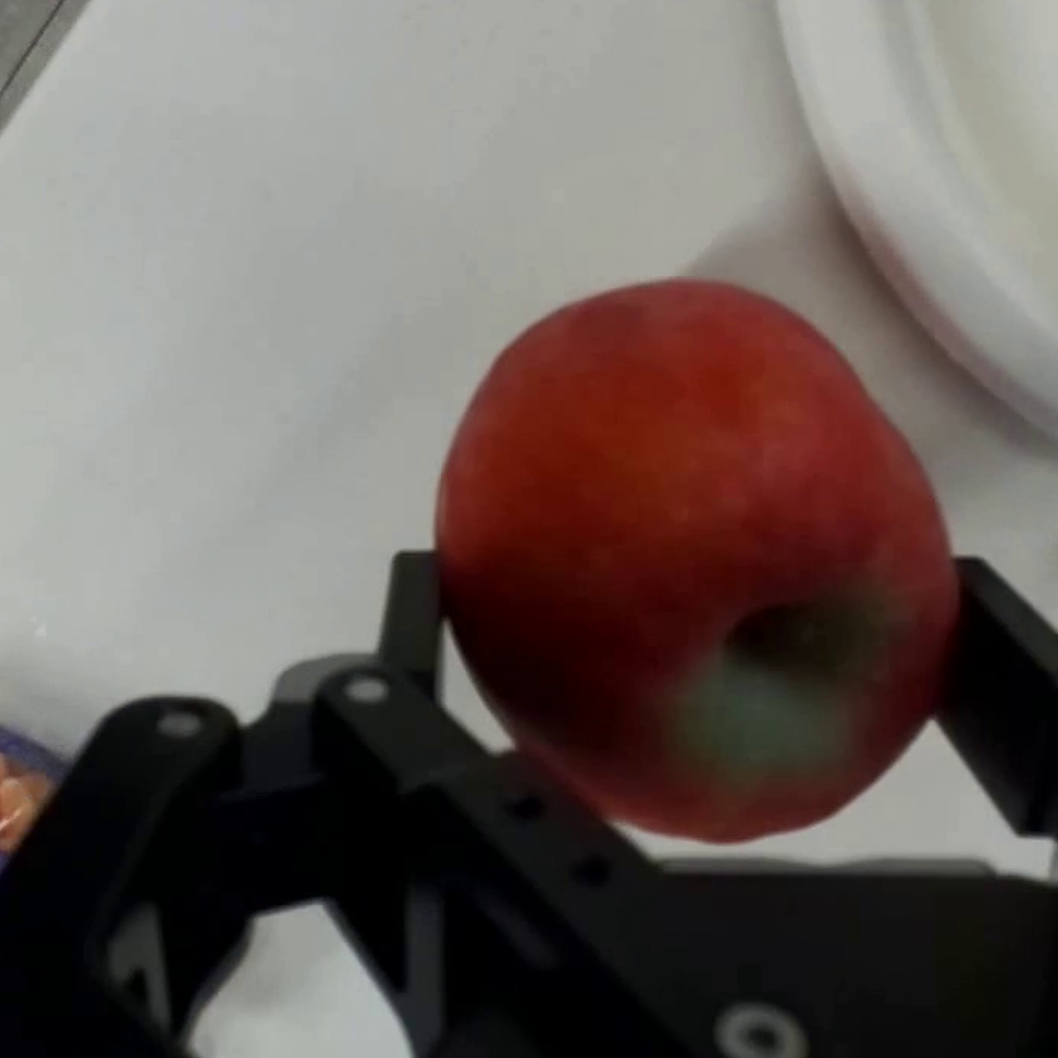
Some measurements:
<question>Find the true width of the red apple at (674, 497).
[a] 2.3 in
[b] 1.6 in</question>
<answer>[a] 2.3 in</answer>
<question>How far off is the red apple at (674, 497) from whoever took this picture?
[a] 14.9 in
[b] 26.1 in
[c] 8.4 in
[d] 4.8 in</question>
<answer>[d] 4.8 in</answer>
